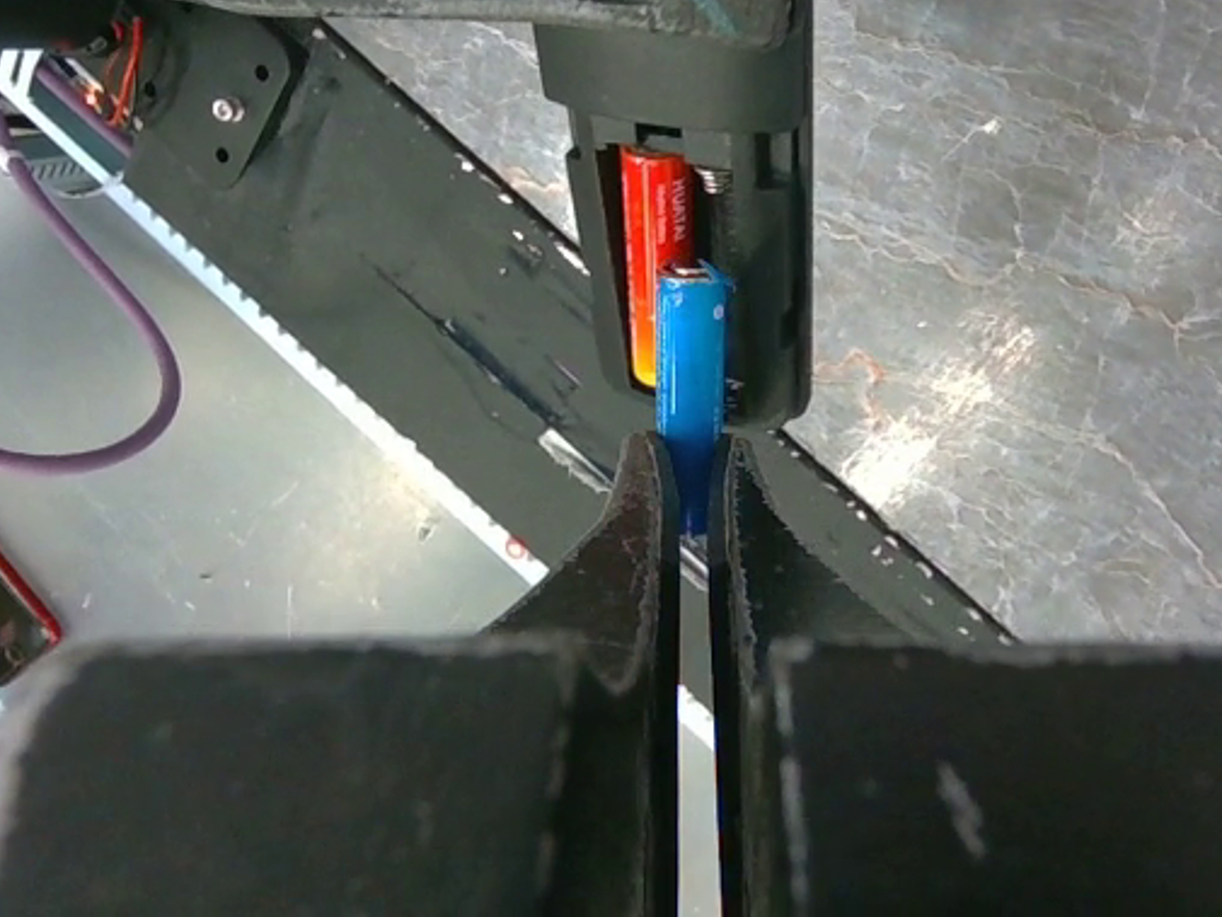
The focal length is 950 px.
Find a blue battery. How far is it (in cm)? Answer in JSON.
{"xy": [693, 361], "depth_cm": 13.2}
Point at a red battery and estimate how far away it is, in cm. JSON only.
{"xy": [642, 252], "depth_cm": 14.2}
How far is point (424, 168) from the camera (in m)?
0.35
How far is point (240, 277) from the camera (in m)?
0.40
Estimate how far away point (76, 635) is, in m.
0.51
